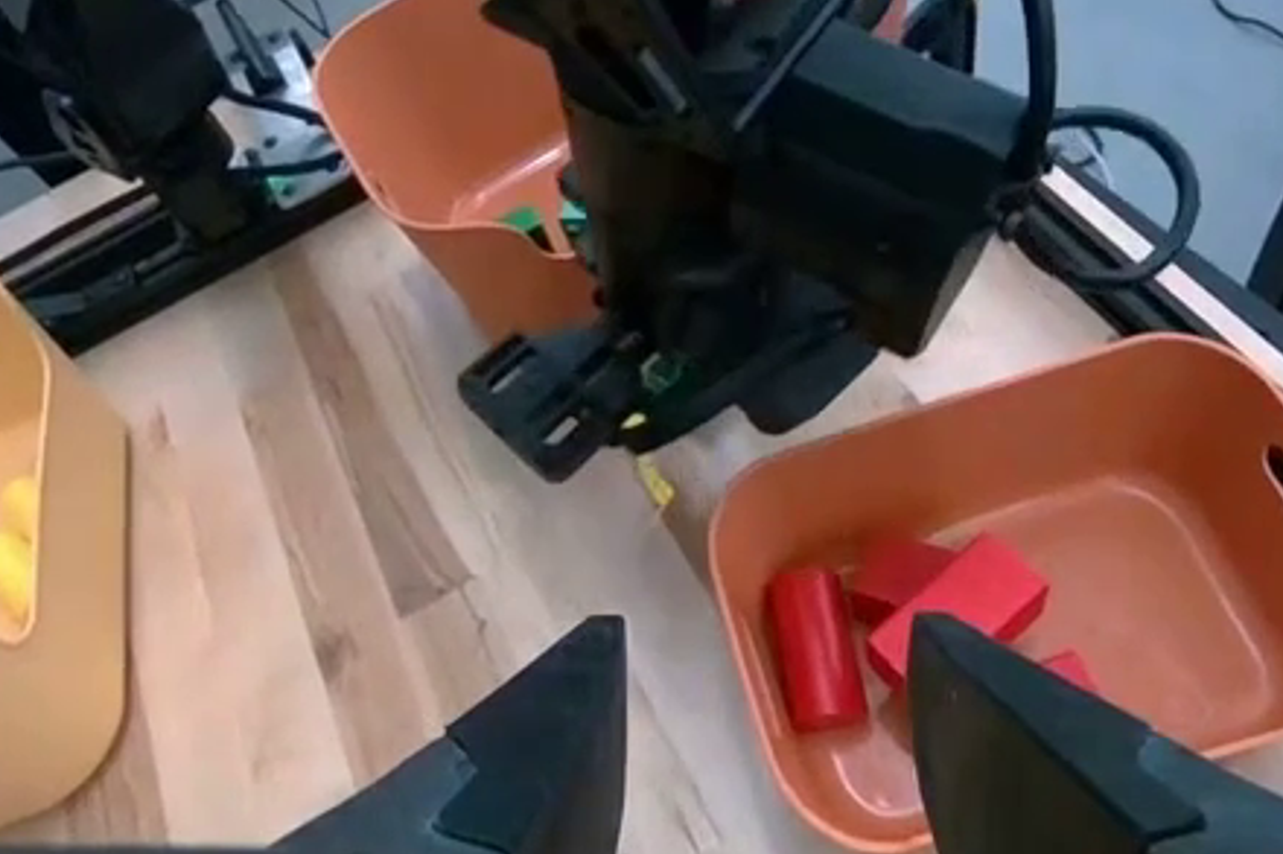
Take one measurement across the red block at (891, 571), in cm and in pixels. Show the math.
Actual span ≈ 3.8 cm
Endpoints: (851, 612), (919, 544)
Span in the image = √((919 − 851)² + (612 − 544)²) = 96 px
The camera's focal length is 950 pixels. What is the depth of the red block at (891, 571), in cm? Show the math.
Depth = focal length × actual span / span in the image = 950 × 3.8 / 96 = 37.6 cm
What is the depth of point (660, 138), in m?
0.255
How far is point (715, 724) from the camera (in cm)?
39.1
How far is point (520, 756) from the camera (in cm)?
7.1
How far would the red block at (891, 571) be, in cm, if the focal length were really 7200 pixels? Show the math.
Depth = focal length × actual span / span in the image = 7200 × 3.8 / 96 = 285.0 cm
